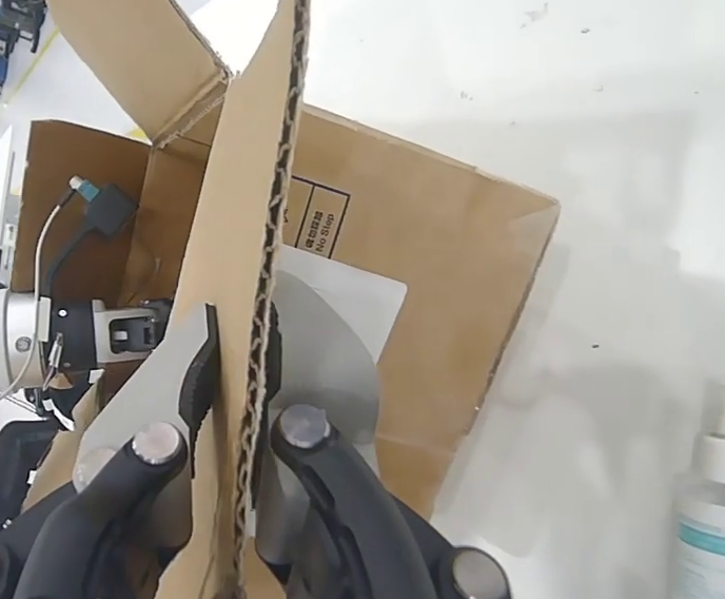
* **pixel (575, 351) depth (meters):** 0.323
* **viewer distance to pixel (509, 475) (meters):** 0.339
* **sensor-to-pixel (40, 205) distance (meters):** 0.362
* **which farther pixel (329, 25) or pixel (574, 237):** pixel (329, 25)
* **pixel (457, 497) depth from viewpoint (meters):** 0.360
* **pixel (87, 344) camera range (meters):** 0.342
